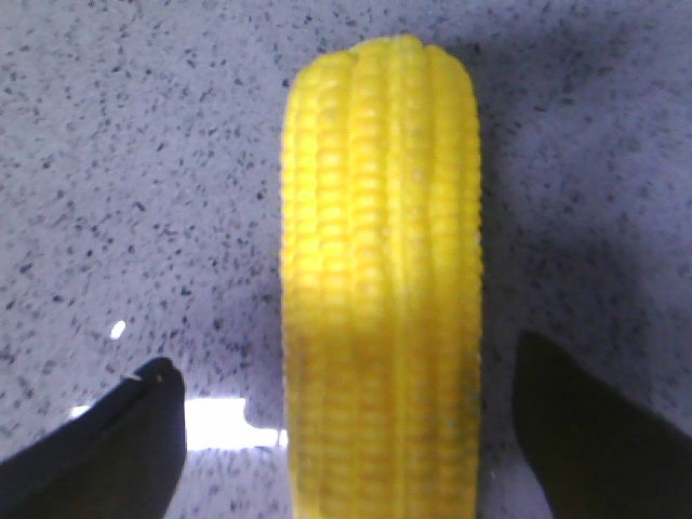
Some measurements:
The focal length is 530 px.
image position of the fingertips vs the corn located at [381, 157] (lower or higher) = Lower.
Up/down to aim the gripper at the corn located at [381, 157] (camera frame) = Up.
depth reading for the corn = 117 millimetres.
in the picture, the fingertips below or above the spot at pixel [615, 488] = Above.
